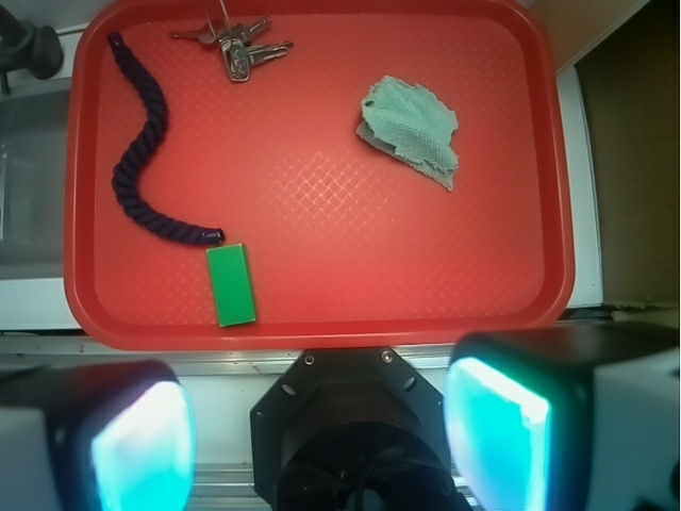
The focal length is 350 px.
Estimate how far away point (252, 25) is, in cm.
29.0
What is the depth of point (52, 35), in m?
0.279
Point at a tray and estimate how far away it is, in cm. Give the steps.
Position in the image: (510, 309)
Opposite edges: (67, 175), (566, 175)
Span in the image = 566 − 67 = 499 px
Real span ≈ 41.2 cm
Distance from the camera = focal length × real span / span in the image = 350 × 41.2 / 499 = 28.9 cm
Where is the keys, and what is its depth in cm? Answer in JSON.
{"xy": [236, 49], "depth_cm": 28.3}
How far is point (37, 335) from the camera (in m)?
0.282
